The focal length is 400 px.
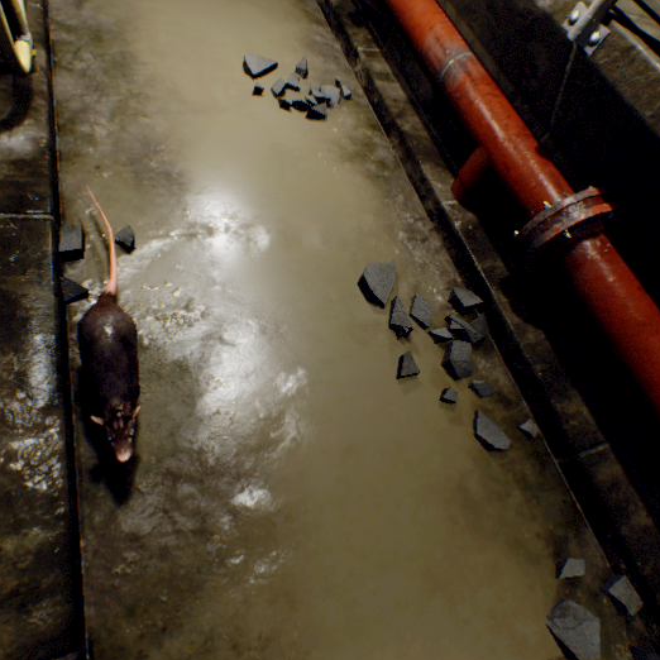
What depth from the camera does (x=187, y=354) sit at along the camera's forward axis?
4.59 ft

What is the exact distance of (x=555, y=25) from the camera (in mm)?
1447

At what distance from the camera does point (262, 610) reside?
113 cm

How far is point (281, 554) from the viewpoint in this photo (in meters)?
1.21

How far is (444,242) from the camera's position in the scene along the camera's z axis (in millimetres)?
2035

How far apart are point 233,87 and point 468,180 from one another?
1.33 m

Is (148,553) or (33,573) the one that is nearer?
(33,573)

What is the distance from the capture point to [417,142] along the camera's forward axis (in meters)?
2.19

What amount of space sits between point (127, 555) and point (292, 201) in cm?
149

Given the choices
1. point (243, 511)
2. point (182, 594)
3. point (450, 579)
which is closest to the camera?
point (182, 594)

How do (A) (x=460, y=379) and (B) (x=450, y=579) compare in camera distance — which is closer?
(B) (x=450, y=579)

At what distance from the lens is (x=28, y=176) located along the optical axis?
139 centimetres

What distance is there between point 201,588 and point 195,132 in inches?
73.1

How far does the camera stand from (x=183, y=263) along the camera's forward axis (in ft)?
5.11

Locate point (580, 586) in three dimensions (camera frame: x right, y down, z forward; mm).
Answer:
(871, 888, 1441)

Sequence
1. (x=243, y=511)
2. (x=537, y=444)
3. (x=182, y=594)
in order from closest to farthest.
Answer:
(x=182, y=594)
(x=243, y=511)
(x=537, y=444)

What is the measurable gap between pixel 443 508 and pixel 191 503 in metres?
0.84

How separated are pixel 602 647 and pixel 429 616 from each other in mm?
627

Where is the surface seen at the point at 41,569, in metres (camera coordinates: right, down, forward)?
(-0.67, 0.55, 0.93)

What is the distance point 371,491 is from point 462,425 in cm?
47

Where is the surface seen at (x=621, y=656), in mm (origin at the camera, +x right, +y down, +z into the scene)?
(957, 1074, 1371)

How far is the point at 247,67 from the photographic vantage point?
220cm

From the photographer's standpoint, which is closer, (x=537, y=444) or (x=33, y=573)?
(x=33, y=573)
